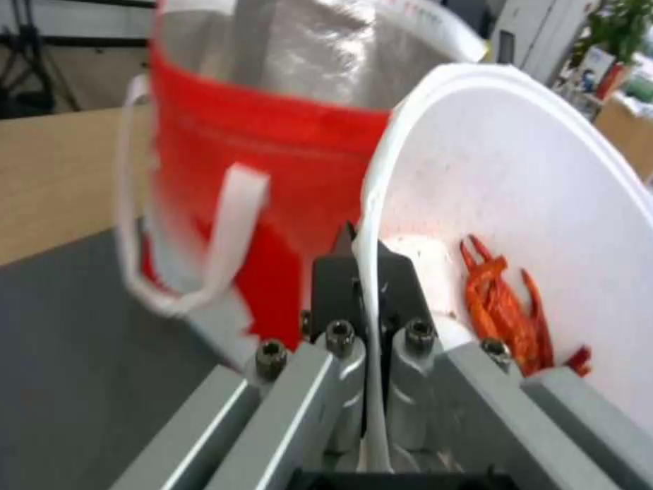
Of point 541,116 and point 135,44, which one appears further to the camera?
point 135,44

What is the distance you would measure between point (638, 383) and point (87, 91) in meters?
2.663

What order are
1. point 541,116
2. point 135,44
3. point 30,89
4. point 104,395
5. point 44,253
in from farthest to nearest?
point 135,44 → point 30,89 → point 44,253 → point 104,395 → point 541,116

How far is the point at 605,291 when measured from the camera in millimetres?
211

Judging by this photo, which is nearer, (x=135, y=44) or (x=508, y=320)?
(x=508, y=320)

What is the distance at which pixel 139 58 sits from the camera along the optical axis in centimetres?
262.9

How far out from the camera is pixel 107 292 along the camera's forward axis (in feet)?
1.383

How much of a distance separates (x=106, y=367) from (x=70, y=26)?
273.7 cm

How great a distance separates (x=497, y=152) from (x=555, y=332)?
10.3 cm

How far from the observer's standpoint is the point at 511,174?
213mm

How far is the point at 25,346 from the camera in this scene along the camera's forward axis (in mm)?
353

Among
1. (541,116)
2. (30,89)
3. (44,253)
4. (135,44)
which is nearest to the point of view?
(541,116)

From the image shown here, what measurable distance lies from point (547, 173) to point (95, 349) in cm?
44.3

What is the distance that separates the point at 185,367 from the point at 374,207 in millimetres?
346

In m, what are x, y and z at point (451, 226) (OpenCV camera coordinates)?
(0.084, -0.009, 0.229)

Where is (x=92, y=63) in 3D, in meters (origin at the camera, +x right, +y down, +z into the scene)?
(-1.618, -0.943, 2.342)

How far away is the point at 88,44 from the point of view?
243.0 cm

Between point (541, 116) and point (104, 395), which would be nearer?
point (541, 116)

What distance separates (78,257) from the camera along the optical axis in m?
0.435

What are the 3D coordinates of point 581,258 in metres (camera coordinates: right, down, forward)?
(0.162, 0.006, 0.216)

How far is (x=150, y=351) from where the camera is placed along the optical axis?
15.57 inches

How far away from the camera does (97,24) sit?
2413 millimetres

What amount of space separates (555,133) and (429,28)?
24.5 centimetres
